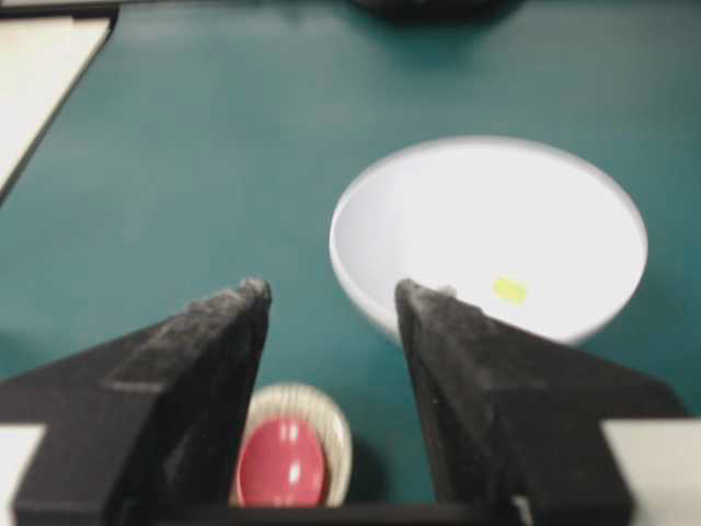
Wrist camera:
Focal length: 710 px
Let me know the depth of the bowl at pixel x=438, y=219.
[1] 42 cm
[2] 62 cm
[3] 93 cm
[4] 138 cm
1
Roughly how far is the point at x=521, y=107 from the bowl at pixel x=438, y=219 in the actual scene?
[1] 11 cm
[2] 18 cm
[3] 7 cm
2
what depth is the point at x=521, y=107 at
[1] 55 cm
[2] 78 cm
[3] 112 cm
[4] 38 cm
1
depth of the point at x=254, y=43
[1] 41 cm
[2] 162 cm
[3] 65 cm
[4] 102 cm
3
